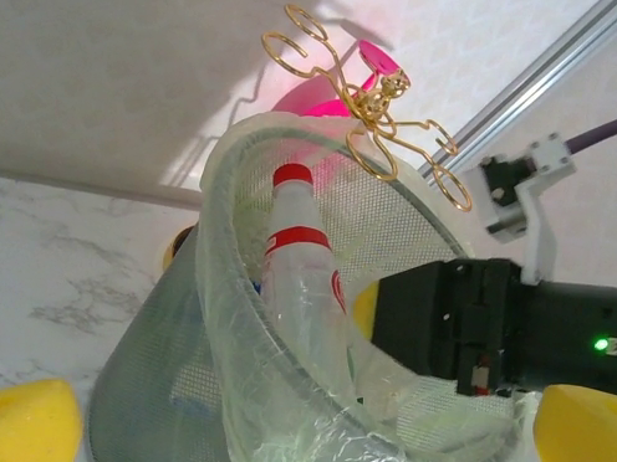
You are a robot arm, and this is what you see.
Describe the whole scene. A mesh bin with a translucent liner stands against a pale wall, with a clear plastic bottle with a red cap inside it. A gold wire ornament with curled loops and a bright pink object are near the rim. A black robotic gripper reaches in from the right, and yellow fingertips show at the lower edges.
How far past the fingertips, in the pointing direction, is the white bottle seen at (297,271) (centimetres)? Round it. Depth-wise, along the approach, the white bottle seen at (297,271) lies in front of the fingers by 20 cm.
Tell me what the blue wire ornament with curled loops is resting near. The wire ornament is gold, not blue; it's by the bin's rim.
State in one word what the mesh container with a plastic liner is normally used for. Trash
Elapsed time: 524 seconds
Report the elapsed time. 524 seconds
How far forward until the jaws are level with the bin seen at (154,383) (centimetres)? Round it. Measured along the approach axis, the fingertips are short of the bin seen at (154,383) by 17 cm.
